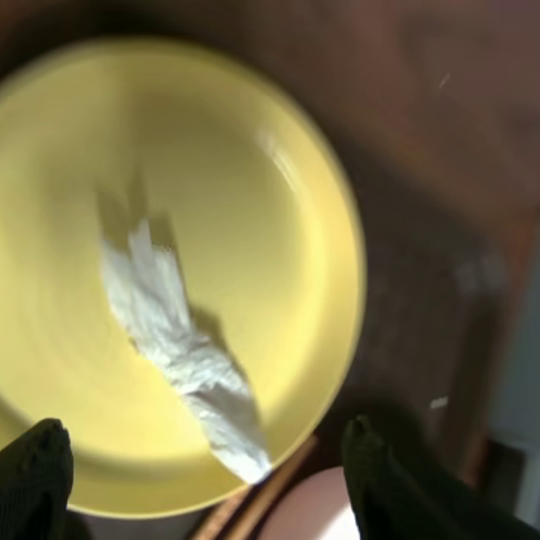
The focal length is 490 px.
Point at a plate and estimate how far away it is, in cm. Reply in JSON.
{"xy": [134, 132], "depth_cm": 20.2}
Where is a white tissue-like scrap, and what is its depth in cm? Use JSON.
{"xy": [141, 275], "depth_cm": 20.2}
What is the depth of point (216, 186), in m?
0.223
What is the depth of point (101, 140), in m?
0.197
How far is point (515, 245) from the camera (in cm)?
31.5
